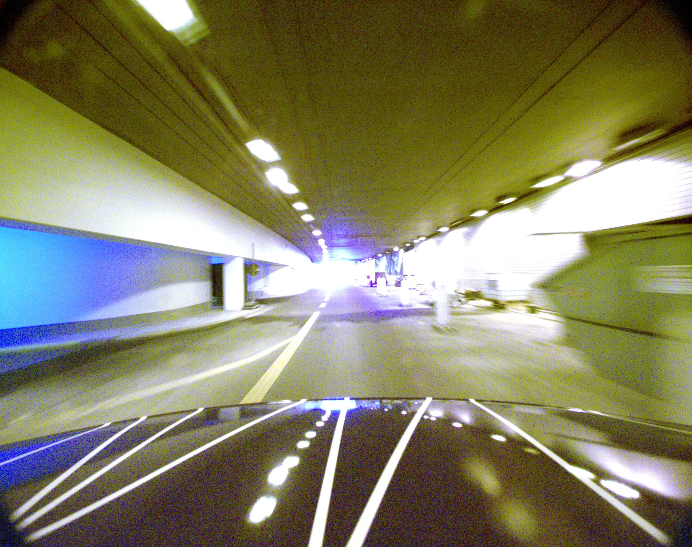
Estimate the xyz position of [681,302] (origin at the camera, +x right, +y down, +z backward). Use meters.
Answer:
(3.40, 0.27, -2.47)

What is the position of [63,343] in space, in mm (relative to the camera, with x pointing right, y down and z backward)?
(-7558, 1788, -6461)

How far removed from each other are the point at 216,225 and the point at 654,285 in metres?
10.3

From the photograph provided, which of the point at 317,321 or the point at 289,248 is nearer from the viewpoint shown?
the point at 317,321

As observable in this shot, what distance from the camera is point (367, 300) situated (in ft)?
48.0

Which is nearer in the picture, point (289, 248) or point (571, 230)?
point (571, 230)

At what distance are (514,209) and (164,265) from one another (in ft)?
44.8

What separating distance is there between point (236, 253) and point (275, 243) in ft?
19.6

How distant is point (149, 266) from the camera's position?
7.92 m

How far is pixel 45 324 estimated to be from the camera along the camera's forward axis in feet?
20.9

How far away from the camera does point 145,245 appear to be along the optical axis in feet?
18.4

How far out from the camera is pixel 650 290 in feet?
8.95

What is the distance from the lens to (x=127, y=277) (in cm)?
742

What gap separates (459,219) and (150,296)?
14.1 meters

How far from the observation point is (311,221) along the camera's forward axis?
38.3 ft

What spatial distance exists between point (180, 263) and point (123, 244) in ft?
14.0

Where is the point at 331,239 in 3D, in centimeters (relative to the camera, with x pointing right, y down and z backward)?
(-130, -294, -1979)

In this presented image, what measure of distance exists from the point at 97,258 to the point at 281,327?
5518 millimetres

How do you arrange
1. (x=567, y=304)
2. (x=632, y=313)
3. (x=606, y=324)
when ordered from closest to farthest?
1. (x=632, y=313)
2. (x=606, y=324)
3. (x=567, y=304)

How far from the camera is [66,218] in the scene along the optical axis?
404cm

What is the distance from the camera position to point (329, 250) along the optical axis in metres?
28.4

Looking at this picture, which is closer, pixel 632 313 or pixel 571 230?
pixel 632 313

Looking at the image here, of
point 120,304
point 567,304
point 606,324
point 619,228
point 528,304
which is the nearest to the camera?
point 606,324
